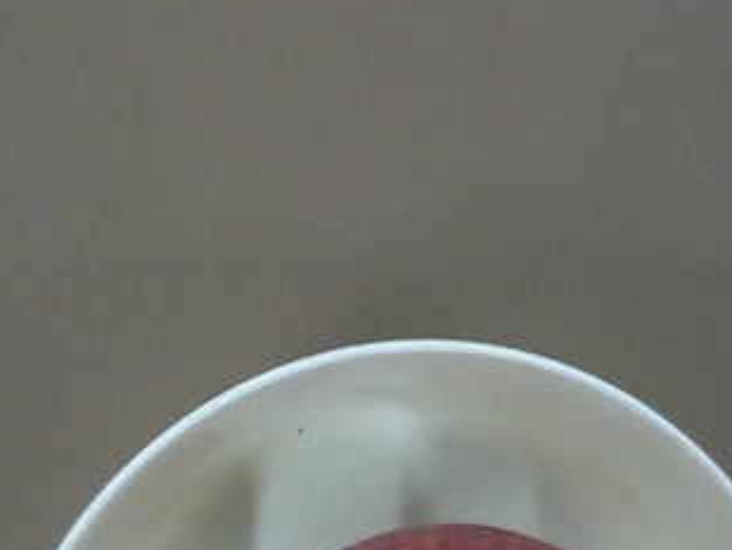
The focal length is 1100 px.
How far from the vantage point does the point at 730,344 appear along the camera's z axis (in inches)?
8.53

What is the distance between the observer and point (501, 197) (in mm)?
216

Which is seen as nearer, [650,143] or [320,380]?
[320,380]

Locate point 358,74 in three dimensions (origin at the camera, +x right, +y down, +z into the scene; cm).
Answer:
(-0.1, -4.0, 21.6)

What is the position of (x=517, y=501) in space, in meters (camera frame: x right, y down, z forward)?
(0.027, 0.041, 0.202)

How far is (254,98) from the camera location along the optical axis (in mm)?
214

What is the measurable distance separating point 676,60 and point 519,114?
35 millimetres

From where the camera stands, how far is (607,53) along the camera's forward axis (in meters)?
0.22

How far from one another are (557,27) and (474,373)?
7.7 centimetres

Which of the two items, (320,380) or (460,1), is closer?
(320,380)

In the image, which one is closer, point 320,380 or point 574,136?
point 320,380

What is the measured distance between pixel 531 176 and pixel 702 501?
6.8 cm

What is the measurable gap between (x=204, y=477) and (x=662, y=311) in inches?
3.67

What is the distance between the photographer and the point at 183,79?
21.4 cm

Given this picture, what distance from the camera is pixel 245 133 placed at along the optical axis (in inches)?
8.41

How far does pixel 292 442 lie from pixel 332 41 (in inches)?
3.09

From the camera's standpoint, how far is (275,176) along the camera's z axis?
8.40 inches

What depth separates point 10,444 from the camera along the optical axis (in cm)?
20.7

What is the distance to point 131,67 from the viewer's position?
21.3 centimetres

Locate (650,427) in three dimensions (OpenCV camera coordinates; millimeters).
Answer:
(47, 25, 185)

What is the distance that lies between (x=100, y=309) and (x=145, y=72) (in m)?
0.05
